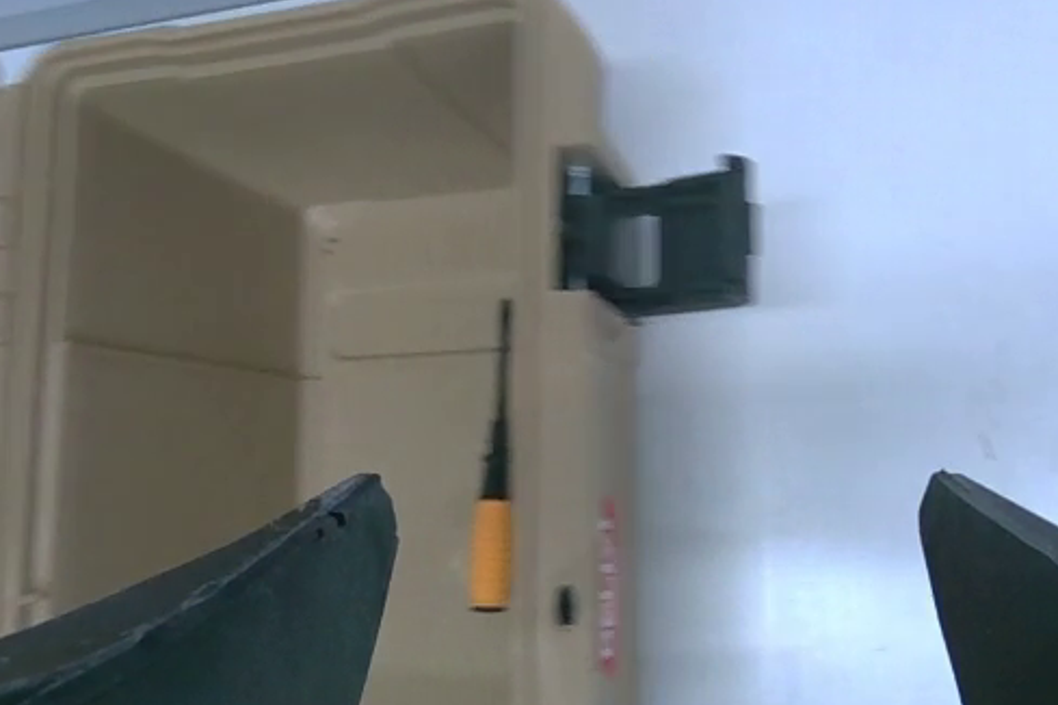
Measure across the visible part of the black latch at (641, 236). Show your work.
True span: about 6.5 cm
Opposite edges: (561, 236), (751, 236)
Apparent span = 751 - 561 = 190 px
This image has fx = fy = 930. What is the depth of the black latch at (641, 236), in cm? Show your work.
Depth = focal length * true span / apparent span = 930 * 6.5 / 190 = 31.8 cm
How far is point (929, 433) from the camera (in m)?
0.44
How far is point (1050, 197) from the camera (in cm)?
43.7
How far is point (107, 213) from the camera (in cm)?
39.1
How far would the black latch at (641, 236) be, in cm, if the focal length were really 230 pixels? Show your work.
Depth = focal length * true span / apparent span = 230 * 6.5 / 190 = 7.9 cm
